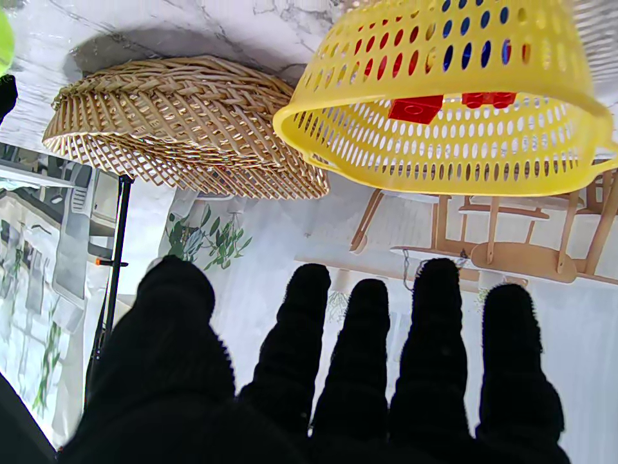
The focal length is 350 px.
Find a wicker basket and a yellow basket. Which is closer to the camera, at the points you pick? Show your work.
Wicker basket: pixel (162, 120), depth ≈ 24.1 cm
Yellow basket: pixel (405, 49), depth ≈ 14.3 cm
Comparison: 14.3 < 24.1
Closer: yellow basket
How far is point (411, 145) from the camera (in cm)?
28.4
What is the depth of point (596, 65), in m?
0.204
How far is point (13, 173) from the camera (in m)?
1.429
